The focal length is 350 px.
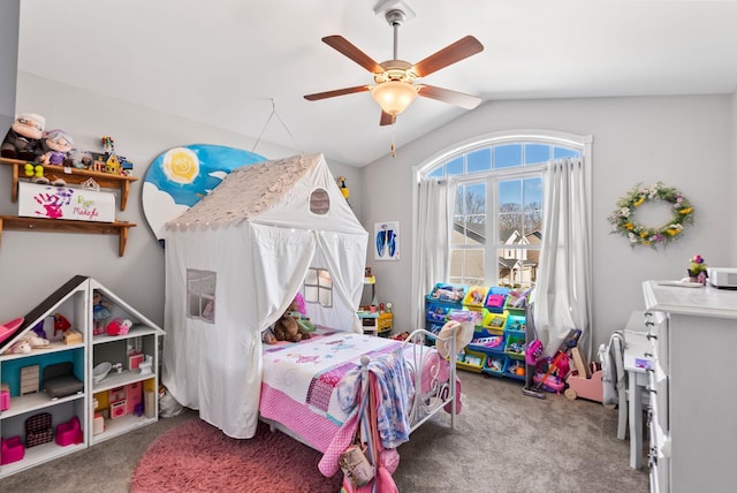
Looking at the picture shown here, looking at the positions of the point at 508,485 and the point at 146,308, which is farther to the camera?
the point at 146,308

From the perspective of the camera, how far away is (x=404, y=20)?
2568 millimetres

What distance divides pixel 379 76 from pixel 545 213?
2790 millimetres

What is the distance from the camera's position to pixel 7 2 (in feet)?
2.99

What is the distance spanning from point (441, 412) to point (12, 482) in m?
3.08

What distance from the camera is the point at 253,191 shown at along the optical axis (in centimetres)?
310

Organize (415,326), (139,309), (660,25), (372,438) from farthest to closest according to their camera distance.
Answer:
(415,326), (139,309), (660,25), (372,438)

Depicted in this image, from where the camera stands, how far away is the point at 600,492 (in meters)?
2.15

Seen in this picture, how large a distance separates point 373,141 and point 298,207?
2.33 meters

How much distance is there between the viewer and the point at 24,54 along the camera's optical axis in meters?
2.49

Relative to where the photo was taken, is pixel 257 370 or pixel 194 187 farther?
pixel 194 187

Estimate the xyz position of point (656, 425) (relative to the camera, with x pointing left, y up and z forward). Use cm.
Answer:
(-125, -78, 151)

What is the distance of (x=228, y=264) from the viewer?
108 inches

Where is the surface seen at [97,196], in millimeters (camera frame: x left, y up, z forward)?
(2221, 410, 2850)

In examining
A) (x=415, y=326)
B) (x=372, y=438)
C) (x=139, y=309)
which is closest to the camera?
(x=372, y=438)

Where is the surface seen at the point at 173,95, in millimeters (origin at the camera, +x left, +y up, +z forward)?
(1779, 1380, 3172)

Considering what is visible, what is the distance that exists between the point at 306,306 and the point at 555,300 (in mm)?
2857

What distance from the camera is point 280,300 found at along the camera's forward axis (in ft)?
8.91

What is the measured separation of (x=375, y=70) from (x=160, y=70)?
74.6 inches

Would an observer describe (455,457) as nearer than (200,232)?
Yes

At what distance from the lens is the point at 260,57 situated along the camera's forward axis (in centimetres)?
290

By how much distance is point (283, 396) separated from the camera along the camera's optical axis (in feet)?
8.30

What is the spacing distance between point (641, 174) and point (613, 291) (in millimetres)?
1238
